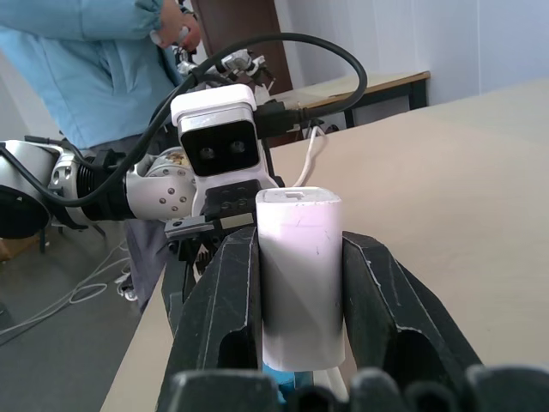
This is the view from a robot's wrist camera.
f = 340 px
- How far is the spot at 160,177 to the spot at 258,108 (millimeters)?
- ~115 mm
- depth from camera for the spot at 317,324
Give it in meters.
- The camera is 0.085 m from the spot at 317,324.
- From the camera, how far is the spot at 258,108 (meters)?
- That's 0.196 m.
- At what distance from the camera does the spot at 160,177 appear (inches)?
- About 10.6 in.
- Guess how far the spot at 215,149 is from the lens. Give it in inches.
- 7.3 in from the camera.
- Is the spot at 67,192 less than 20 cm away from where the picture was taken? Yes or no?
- no
